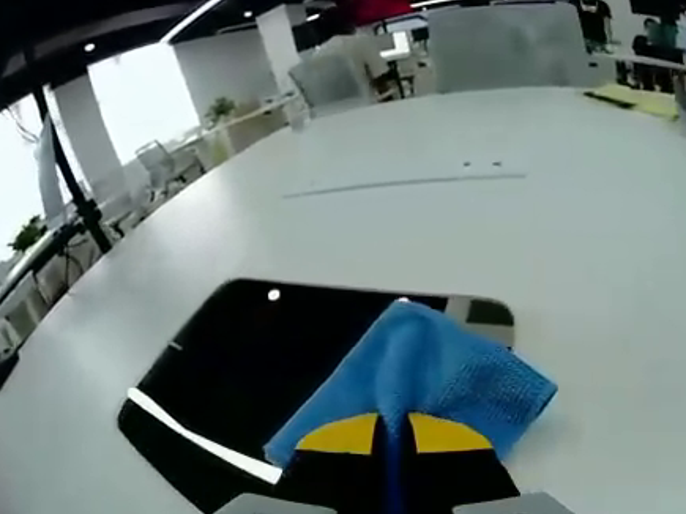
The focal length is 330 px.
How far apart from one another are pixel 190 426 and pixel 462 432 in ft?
0.491

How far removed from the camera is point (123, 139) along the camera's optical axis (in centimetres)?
375.4

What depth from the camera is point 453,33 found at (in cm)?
73.6

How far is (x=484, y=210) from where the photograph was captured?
0.834 ft

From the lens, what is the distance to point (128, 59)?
11.666 ft

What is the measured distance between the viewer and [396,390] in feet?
0.379

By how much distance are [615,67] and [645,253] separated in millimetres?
2674

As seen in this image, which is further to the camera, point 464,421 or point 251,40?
point 251,40

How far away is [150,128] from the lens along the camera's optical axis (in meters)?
4.048

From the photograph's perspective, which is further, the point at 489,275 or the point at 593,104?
the point at 593,104

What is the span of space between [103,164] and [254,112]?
90.91 inches

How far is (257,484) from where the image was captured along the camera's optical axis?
12.0 centimetres

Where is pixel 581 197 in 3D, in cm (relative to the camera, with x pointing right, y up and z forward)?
(19.8, 5.2, 22.4)

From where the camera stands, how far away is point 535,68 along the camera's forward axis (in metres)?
0.680

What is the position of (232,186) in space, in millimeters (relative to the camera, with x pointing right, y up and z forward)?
(-208, 131, 590)

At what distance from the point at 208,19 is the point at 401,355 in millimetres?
6074

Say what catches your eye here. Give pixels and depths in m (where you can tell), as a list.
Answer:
- cloth (428, 377): 0.114 m
- mirror (264, 371)

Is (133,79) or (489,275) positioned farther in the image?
(133,79)
